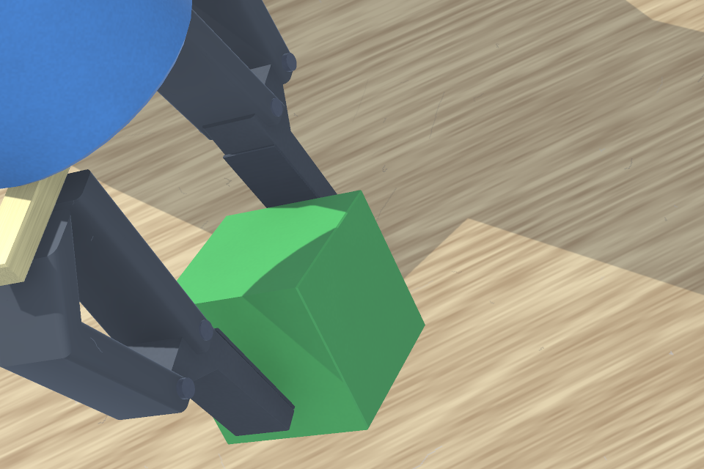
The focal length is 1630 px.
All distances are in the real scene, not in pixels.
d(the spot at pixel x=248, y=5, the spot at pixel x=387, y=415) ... 15.2 centimetres
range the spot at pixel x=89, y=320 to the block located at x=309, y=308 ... 15.1 centimetres
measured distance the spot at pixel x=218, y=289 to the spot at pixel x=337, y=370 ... 3.4 centimetres
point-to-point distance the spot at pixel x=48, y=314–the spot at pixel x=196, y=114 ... 8.9 centimetres
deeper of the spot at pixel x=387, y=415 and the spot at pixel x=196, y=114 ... The spot at pixel x=387, y=415
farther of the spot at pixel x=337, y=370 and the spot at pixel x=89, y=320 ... The spot at pixel x=89, y=320
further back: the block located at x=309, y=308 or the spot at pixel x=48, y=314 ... The block located at x=309, y=308
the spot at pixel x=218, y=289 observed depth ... 38.7 centimetres
